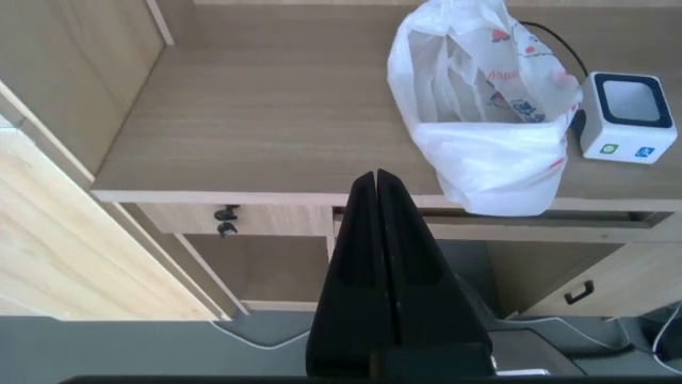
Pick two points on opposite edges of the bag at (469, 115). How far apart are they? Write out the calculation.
Physical size ≈ 22.7 cm
Endpoints: (417, 145), (561, 63)
Size in the image = √((561 − 417)² + (145 − 63)²) = 166 px
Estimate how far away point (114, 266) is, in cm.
66.6
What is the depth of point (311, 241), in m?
1.081
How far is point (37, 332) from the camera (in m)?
1.040
